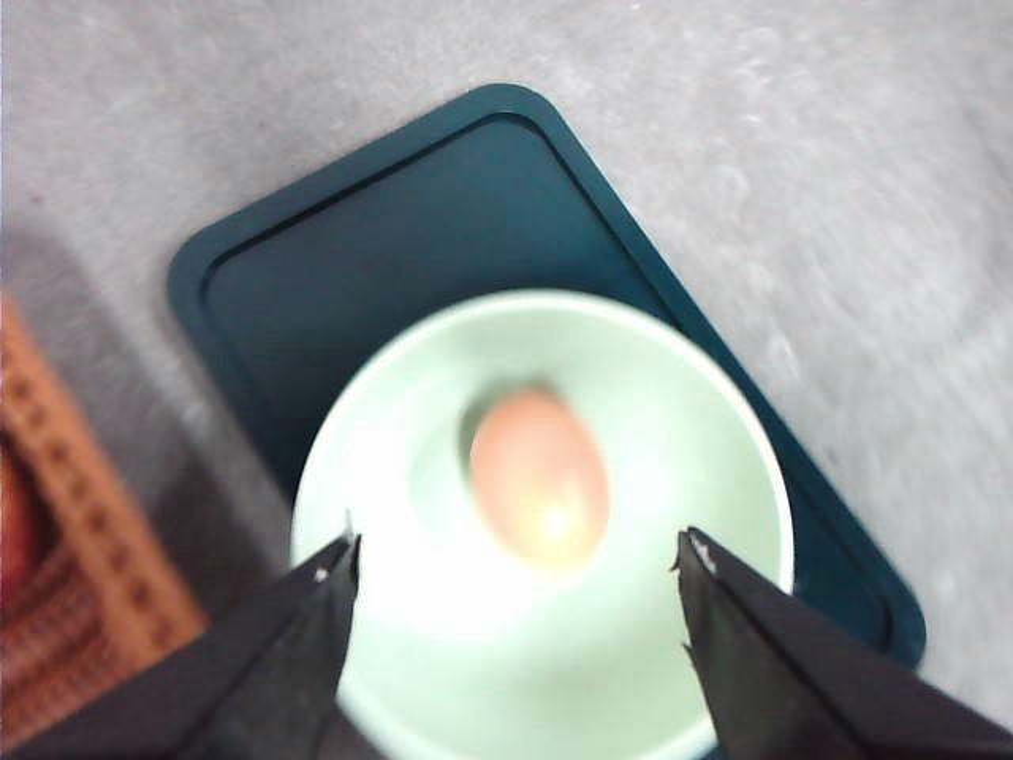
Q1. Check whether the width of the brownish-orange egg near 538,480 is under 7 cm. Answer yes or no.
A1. yes

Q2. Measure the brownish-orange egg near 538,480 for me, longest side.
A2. 6.3 cm

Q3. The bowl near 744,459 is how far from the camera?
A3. 21.9 cm

